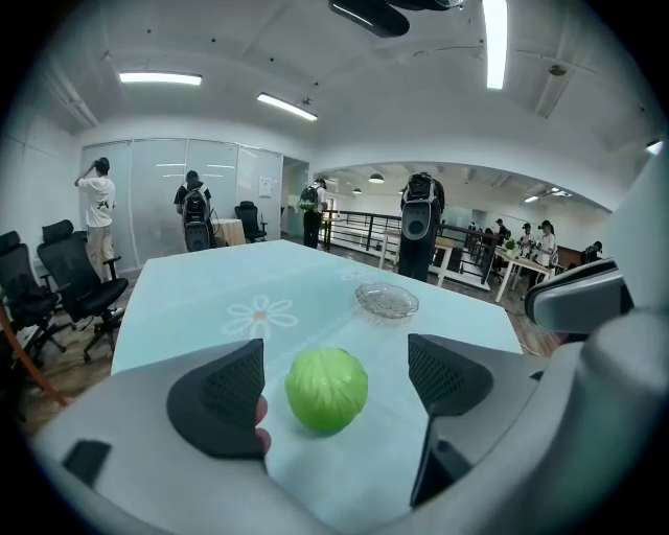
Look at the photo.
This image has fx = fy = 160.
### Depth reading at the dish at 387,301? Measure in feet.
1.3 ft

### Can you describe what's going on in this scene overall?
A gripper with dark textured pads is poised around a round green object, like a small cabbage, on a pale blue table with a flower design and a clear dish. Behind it is a bright white room with office chairs, ceiling lights and a dark railing. Several people are standing around, some of them wearing backpack-like gear.

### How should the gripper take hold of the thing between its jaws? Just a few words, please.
Gently, from both sides.

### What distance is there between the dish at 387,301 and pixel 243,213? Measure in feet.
10.5 ft

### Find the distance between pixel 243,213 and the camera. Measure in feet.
8.9 ft

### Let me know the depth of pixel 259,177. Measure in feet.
9.5 ft

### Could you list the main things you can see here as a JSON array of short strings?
["green cabbage-like object", "clear dish", "table", "gripper jaws", "office chairs", "people", "railing", "ceiling lights"]

